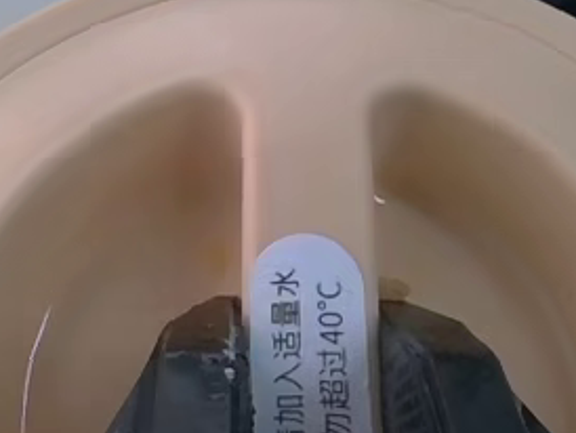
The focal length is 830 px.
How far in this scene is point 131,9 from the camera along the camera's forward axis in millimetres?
124

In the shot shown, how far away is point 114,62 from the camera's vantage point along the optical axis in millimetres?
118

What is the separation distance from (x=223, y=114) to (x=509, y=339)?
52 mm

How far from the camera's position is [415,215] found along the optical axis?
12.7cm

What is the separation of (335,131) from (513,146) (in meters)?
0.025

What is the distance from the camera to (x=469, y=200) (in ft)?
0.404

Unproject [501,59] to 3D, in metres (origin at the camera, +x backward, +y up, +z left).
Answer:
(-0.122, 0.022, -0.030)

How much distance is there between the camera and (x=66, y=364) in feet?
0.385

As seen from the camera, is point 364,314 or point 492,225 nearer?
point 364,314

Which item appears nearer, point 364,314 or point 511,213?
point 364,314

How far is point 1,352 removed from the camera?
0.106 metres

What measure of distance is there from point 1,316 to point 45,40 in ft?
0.138

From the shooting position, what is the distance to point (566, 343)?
11.6 cm

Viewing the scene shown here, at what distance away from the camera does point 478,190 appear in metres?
0.121

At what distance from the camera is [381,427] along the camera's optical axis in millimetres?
86

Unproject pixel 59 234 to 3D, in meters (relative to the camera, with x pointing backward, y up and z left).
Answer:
(-0.113, -0.002, 0.032)

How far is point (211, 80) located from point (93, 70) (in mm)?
17

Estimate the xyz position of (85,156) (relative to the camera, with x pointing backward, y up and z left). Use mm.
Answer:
(-111, 8, 28)

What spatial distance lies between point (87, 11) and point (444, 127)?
56 millimetres

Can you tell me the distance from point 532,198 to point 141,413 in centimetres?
6.7
